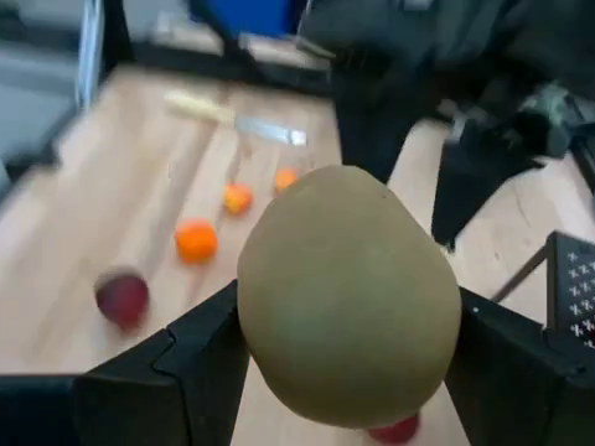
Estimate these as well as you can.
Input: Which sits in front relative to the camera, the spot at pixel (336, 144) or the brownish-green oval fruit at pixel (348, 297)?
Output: The brownish-green oval fruit at pixel (348, 297) sits closer.
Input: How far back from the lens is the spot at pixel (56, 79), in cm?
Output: Approximately 203.0cm.
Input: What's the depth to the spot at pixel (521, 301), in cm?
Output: I'd say 42.6cm.
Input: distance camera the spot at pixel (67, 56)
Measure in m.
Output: The depth is 0.615m.
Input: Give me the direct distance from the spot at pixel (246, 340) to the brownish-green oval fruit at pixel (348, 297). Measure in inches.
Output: About 1.1in.
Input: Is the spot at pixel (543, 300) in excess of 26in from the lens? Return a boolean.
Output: False
